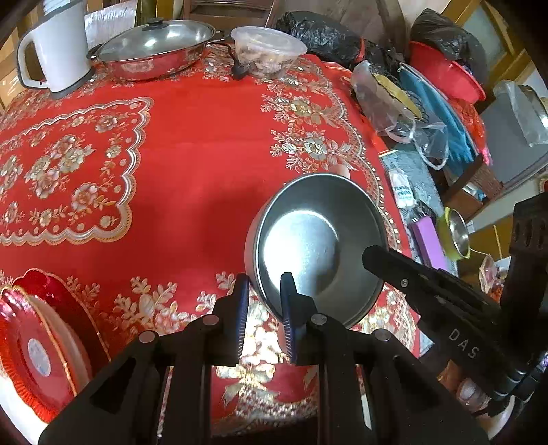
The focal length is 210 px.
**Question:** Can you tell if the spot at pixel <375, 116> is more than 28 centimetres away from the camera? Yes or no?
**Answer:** yes

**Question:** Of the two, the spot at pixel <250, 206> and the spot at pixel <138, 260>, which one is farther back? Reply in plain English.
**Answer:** Looking at the spot at pixel <250, 206> and the spot at pixel <138, 260>, the one further back is the spot at pixel <250, 206>.

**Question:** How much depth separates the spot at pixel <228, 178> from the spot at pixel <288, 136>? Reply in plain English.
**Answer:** Seen from the camera, the spot at pixel <288, 136> lies further off than the spot at pixel <228, 178> by about 5.6 centimetres.

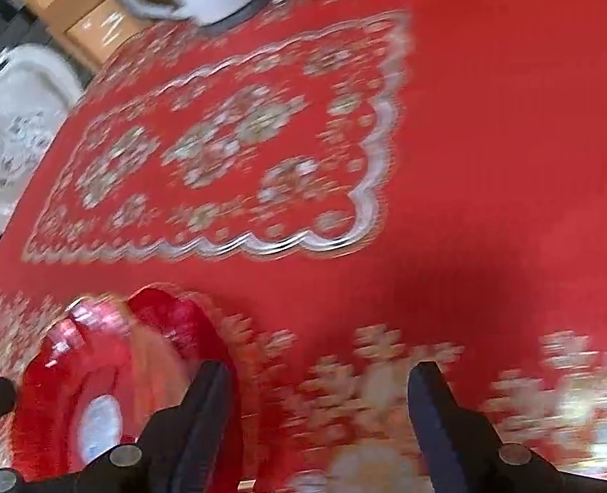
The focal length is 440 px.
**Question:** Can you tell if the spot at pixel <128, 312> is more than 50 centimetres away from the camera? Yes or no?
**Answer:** no

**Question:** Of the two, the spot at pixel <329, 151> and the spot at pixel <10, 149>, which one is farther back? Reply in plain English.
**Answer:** Looking at the spot at pixel <329, 151> and the spot at pixel <10, 149>, the one further back is the spot at pixel <10, 149>.

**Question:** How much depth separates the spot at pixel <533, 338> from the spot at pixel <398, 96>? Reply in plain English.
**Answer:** Seen from the camera, the spot at pixel <398, 96> lies further off than the spot at pixel <533, 338> by about 13.2 centimetres.

